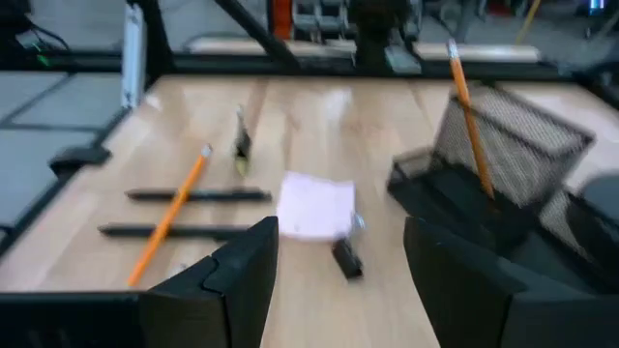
Next: depth of the point at (8, 86) minus depth of the point at (6, 172). -> ~71 centimetres
Depth estimate for the point at (16, 90), please. -> ~218 centimetres
please estimate depth for the point at (596, 29) -> ~319 centimetres
How far from the camera would you say the point at (338, 89) is? -> ~51 centimetres
I'd like to know the distance between the point at (268, 246) and the point at (16, 90). -> ~300 centimetres
Give me the depth of the point at (268, 246). -> ~9 centimetres
So is the point at (223, 187) further from the camera than 10 centimetres, would you say? True or false? -> true
